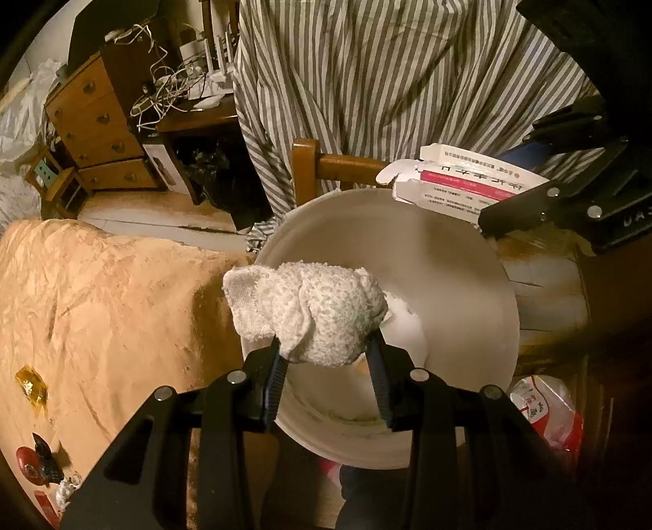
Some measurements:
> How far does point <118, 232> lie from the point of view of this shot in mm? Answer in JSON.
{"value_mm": 893}
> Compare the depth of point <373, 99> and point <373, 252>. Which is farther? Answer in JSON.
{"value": "point <373, 99>"}
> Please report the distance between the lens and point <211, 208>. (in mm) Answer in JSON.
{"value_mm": 945}
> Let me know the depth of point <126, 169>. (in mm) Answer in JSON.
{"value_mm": 856}
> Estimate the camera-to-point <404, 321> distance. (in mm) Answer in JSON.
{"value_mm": 374}
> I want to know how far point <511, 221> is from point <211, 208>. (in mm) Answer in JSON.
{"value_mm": 1053}
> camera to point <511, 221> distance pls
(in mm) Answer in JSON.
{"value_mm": 98}
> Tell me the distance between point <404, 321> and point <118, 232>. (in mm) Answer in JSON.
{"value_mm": 1293}
